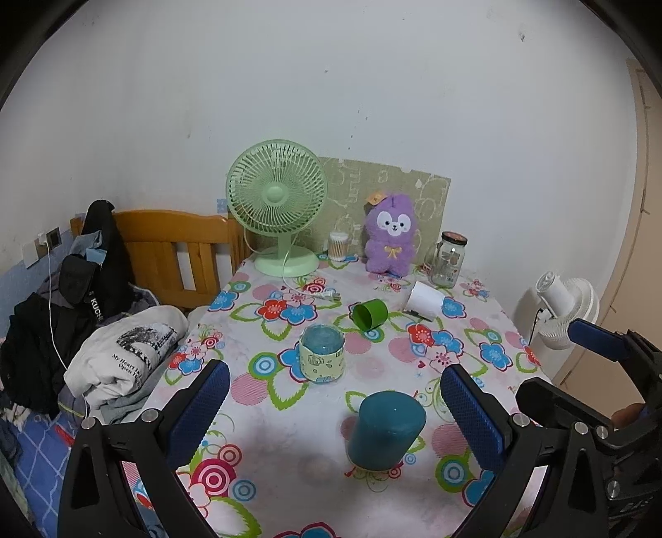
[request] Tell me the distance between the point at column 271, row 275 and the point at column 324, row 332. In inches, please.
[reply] 12.7 inches
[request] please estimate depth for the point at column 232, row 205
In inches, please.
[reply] 19.9 inches
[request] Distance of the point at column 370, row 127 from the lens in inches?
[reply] 23.1 inches
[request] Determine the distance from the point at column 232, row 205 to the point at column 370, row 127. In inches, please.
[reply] 16.5 inches
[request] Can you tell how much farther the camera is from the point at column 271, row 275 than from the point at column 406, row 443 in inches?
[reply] 16.9 inches
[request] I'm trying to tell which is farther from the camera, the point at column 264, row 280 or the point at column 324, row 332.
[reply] the point at column 264, row 280
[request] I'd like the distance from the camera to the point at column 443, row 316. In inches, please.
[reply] 21.1 inches
